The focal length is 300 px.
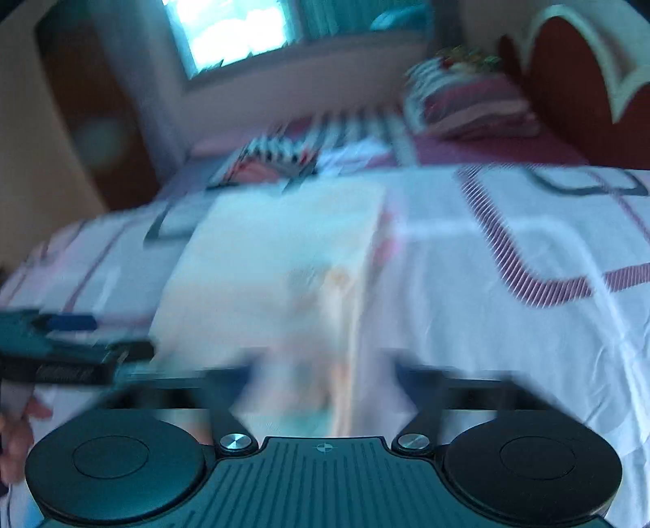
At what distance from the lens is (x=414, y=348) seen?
0.197 metres

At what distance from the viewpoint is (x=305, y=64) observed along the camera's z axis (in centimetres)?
144.2

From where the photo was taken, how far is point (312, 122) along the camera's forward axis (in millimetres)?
1542

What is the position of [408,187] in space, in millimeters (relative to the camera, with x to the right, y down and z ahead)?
(102, -110, 340)

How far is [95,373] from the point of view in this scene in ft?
0.460

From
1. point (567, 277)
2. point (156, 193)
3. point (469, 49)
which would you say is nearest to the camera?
point (567, 277)

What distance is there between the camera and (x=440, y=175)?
1.142 ft

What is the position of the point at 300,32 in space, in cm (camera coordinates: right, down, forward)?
(-13.0, -146.0, 134.2)

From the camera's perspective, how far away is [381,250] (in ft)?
0.874

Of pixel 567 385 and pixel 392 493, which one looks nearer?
pixel 392 493

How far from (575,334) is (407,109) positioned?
4.723ft

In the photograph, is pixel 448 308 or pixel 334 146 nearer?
pixel 448 308

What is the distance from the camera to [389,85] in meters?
1.477

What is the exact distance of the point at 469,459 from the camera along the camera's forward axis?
0.046 metres

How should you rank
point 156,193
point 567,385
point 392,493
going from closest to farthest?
1. point 392,493
2. point 567,385
3. point 156,193

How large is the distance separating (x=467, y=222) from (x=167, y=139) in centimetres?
201.7

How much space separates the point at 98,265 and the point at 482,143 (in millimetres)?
1246

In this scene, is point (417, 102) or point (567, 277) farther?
point (417, 102)

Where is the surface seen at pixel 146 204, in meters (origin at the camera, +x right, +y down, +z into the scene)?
(-1.394, -0.596, 2.051)

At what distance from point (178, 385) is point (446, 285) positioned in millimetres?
206

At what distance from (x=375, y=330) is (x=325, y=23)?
6.264 ft

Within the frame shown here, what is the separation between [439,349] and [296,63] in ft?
6.011

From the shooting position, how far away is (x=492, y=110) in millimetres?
890
